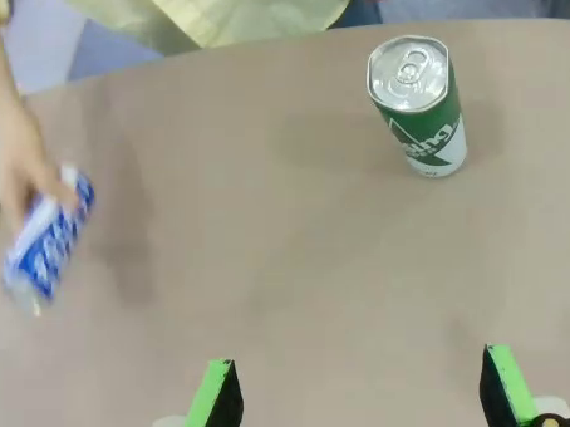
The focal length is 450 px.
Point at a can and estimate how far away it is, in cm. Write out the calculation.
Location: (409, 70)
Edges: (381, 114), (458, 99)
Apparent size = sqrt((458 - 381)**2 + (114 - 99)**2) = 78 px
True size ~ 4.8 cm
Distance from the camera = focal length * true size / apparent size = 450 * 4.8 / 78 = 27.7 cm
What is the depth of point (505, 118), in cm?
35.9
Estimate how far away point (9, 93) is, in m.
0.369
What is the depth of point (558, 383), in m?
0.305
